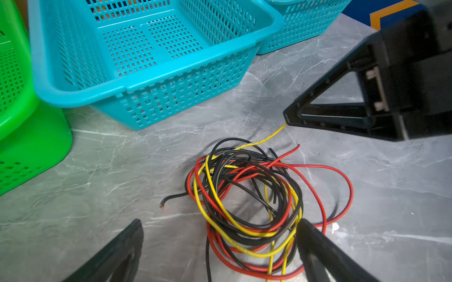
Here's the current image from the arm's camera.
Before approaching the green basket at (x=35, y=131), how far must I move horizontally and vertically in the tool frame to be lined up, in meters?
Left: 0.183 m / up: 0.024 m
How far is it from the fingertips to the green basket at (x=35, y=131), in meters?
0.200 m
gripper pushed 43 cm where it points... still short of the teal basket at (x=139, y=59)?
No
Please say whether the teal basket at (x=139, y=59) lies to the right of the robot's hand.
No
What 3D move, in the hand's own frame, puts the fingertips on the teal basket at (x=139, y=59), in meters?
Left: 0.156 m / up: 0.078 m / forward: 0.270 m
